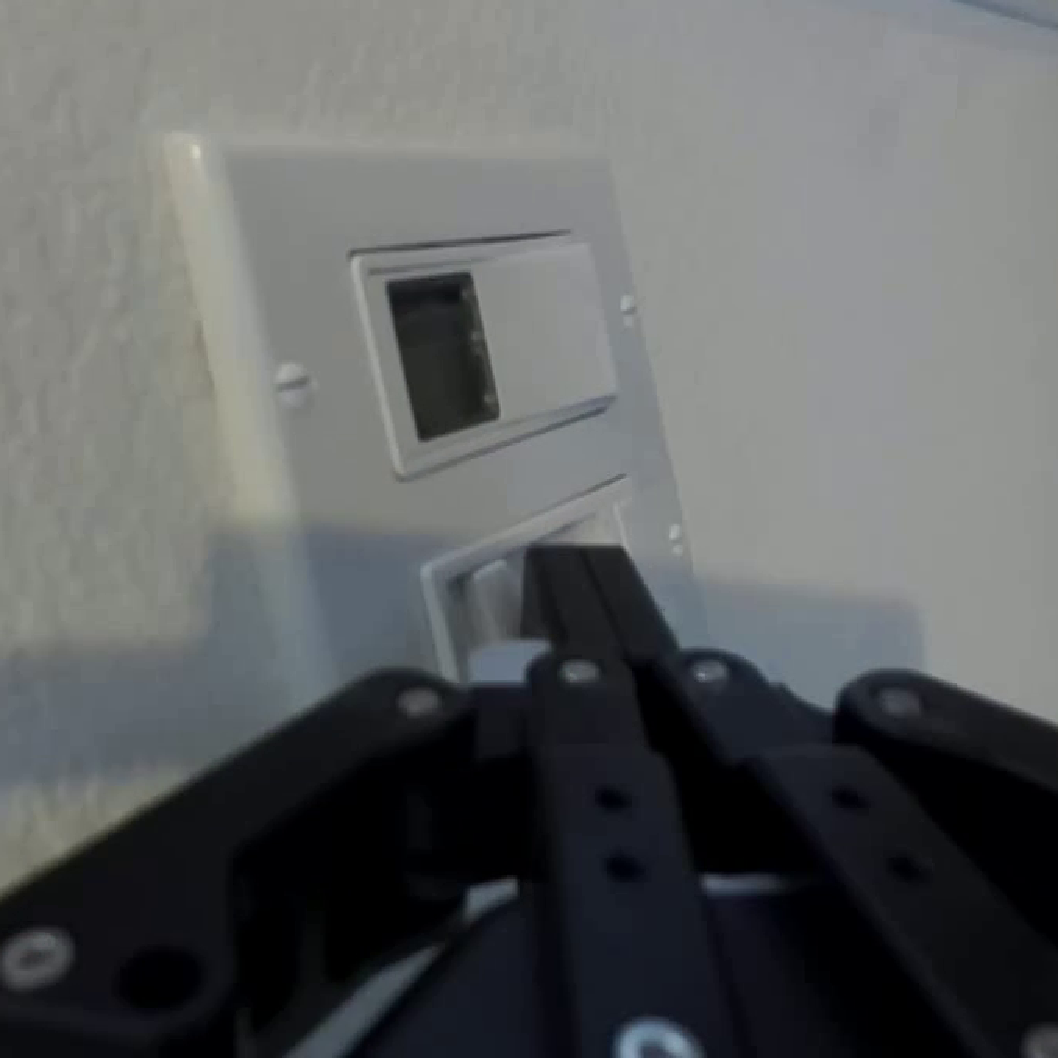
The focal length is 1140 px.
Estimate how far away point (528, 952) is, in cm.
8.7
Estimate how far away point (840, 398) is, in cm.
32.8
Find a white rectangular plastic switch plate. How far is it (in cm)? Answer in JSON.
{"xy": [389, 517], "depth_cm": 16.1}
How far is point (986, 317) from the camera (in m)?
0.47
